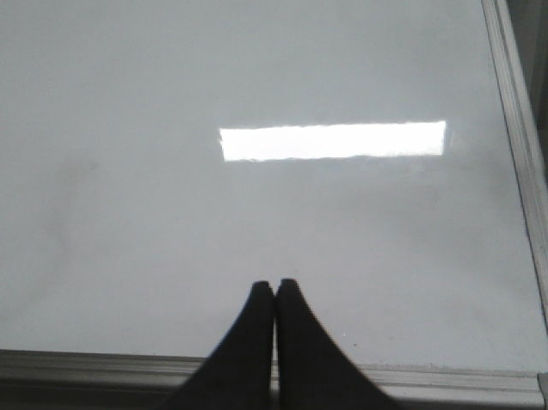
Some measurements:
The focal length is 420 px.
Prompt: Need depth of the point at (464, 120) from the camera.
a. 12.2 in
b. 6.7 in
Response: a.

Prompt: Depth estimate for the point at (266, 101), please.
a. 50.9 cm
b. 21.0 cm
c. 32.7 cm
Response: c.

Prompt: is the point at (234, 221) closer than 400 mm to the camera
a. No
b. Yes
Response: b.

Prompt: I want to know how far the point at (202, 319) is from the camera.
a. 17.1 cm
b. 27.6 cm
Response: b.

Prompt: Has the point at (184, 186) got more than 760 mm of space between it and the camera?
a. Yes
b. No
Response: b.

